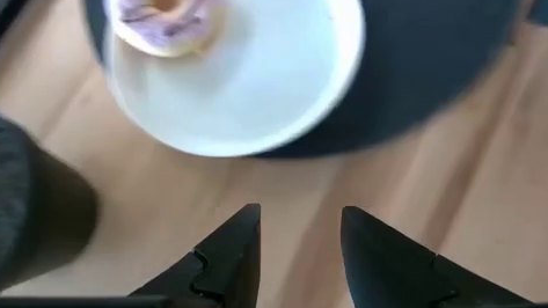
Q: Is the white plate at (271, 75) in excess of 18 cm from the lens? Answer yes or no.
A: yes
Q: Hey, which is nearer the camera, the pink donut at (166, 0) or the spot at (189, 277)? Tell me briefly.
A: The spot at (189, 277), I think.
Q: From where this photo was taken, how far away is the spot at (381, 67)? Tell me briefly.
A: 28.6 cm from the camera.
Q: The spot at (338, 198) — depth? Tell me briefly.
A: I'd estimate 26.8 cm.
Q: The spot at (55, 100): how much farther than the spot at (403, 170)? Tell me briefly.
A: Around 4.9 cm deeper.
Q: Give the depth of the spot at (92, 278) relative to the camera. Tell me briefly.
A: Somewhere near 27.4 cm.
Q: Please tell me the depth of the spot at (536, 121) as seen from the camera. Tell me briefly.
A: About 26.5 cm.
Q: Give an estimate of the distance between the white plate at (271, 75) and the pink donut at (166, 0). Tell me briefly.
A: 9.5 cm or so.
